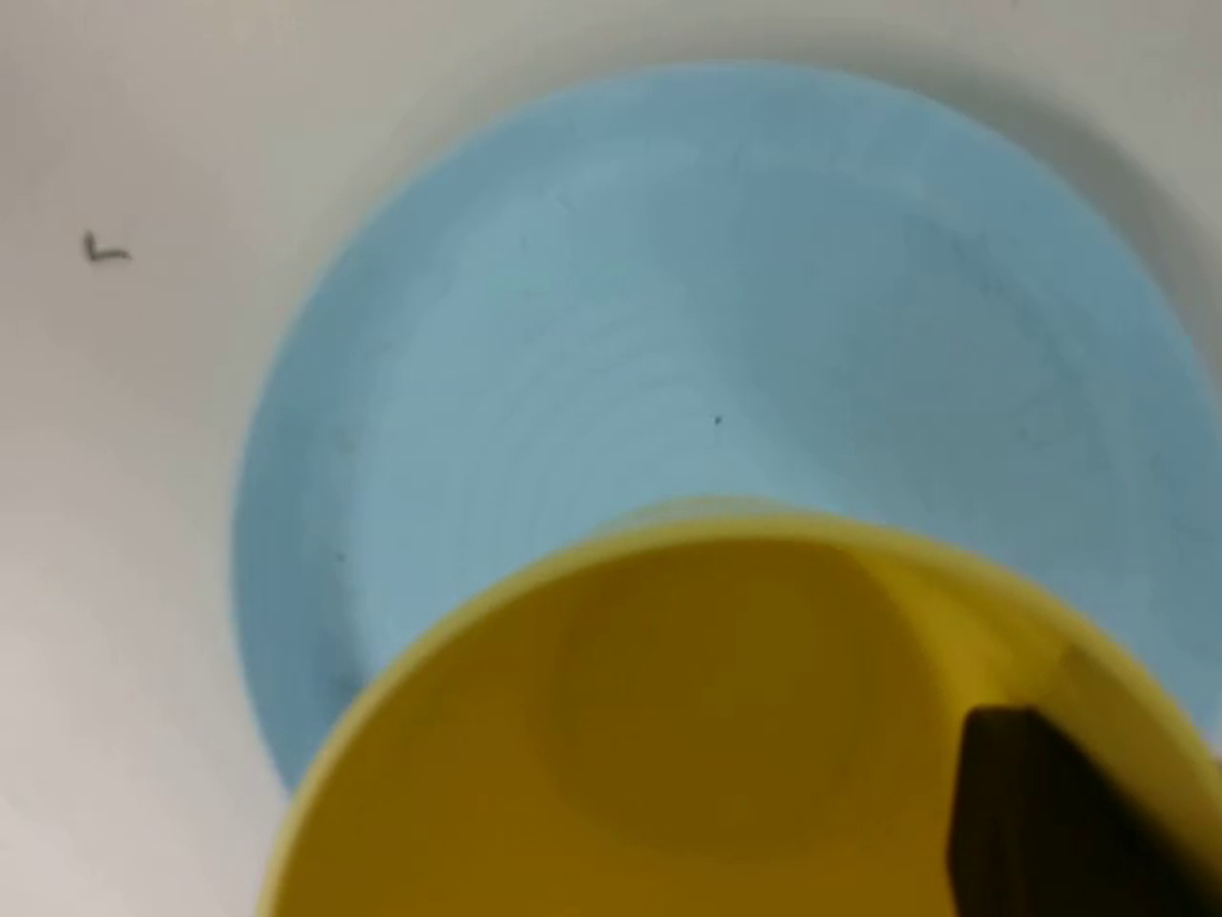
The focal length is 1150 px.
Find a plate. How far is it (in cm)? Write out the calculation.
Position in the image: (770, 281)
Edge pixels: (248, 440), (1206, 379)
Apparent size = sqrt((1206 - 248)^2 + (440 - 379)^2) = 960 px
Real size: about 18.7 cm
Distance = focal length * real size / apparent size = 1150 * 18.7 / 960 = 22.4 cm
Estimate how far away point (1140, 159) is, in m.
0.225
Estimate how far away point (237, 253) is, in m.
0.250
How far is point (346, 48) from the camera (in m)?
0.247
